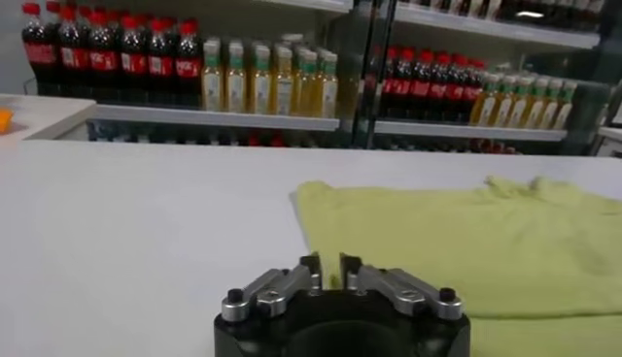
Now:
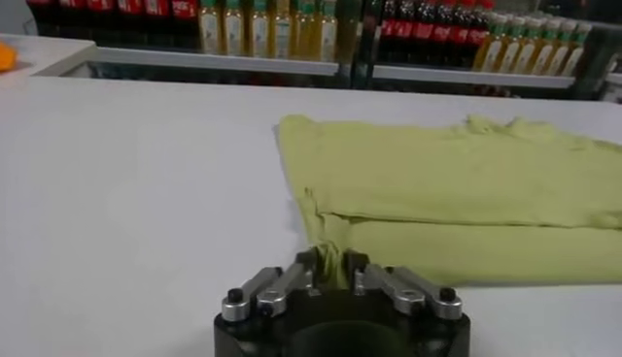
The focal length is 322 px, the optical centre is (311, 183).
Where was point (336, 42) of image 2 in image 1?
[337, 99]
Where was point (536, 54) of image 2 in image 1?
[529, 110]
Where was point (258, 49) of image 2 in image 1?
[259, 106]
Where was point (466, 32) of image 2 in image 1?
[461, 89]
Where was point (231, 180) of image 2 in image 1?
[251, 265]
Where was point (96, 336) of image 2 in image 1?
out of view
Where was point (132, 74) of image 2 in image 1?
[130, 130]
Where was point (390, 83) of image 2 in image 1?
[390, 138]
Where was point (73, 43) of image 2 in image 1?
[72, 102]
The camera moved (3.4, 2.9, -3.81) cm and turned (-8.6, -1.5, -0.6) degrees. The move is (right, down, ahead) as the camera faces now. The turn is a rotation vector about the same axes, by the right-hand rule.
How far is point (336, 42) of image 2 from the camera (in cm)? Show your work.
Same point in image 1: (337, 99)
Lens distortion: small
Without the rotation = (337, 99) rotated by (8.6, 1.5, 0.6) degrees = (348, 45)
Parallax in x = 348 - 336 = 12 px
Pixels from centre = 348 - 311 = 37 px
Depth = (focal length × move right - pixels from centre × move ahead) / parallax = (322 × 3.4 - 37 × (-3.81)) / 12 = (1094.8 - (-140.97)) / 12 = 1235.77 / 12 = 103.0 cm
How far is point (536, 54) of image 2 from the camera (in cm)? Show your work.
Same point in image 1: (529, 110)
Lens distortion: small
Without the rotation = (529, 110) rotated by (8.6, 1.5, 0.6) degrees = (553, 58)
Parallax in x = 553 - 536 = 17 px
Pixels from centre = 553 - 311 = 242 px
Depth = (focal length × move right - pixels from centre × move ahead) / parallax = (322 × 3.4 - 242 × (-3.81)) / 17 = (1094.8 - (-922.02)) / 17 = 2016.82 / 17 = 118.6 cm
